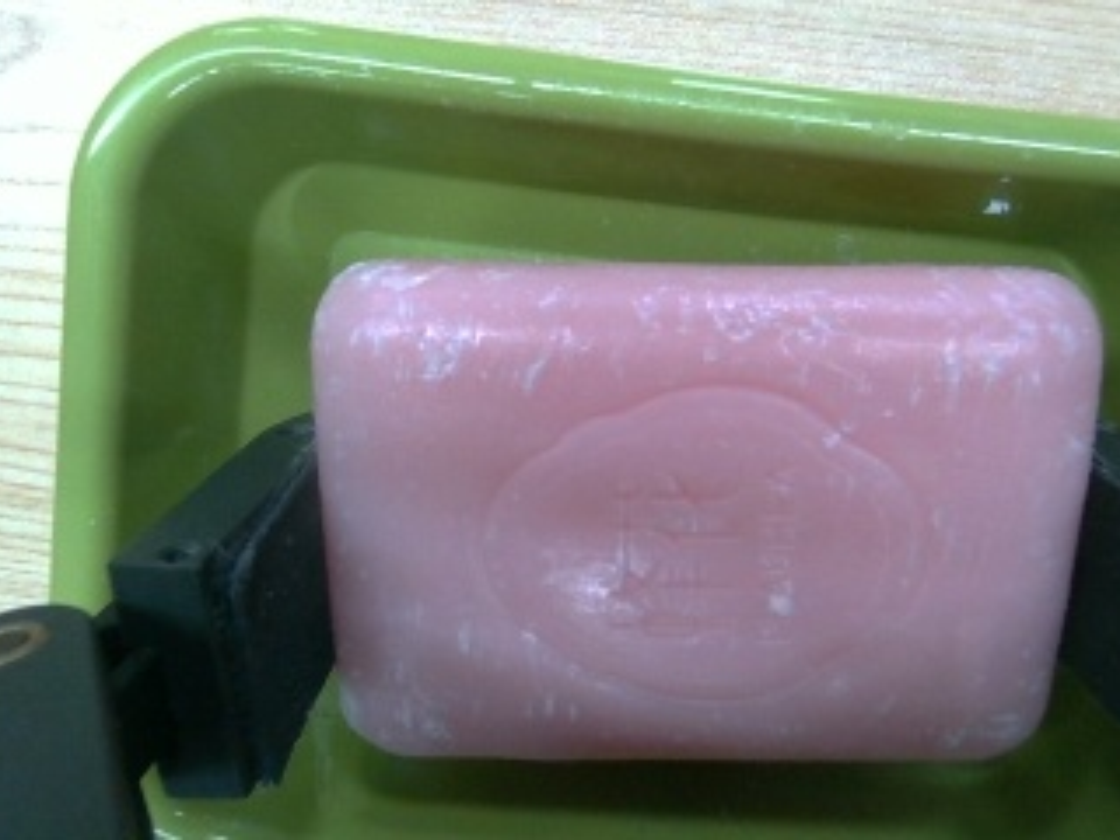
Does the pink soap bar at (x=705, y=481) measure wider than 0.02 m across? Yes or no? Yes
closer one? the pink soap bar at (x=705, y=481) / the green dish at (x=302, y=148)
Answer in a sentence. Between the pink soap bar at (x=705, y=481) and the green dish at (x=302, y=148), the lens is nearest to the pink soap bar.
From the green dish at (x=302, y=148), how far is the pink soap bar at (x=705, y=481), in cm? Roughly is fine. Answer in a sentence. The straight-line distance between the green dish at (x=302, y=148) and the pink soap bar at (x=705, y=481) is 7 cm.
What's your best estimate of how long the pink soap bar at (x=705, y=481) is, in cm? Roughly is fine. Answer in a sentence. The span of the pink soap bar at (x=705, y=481) along its longest direction is 7 cm.
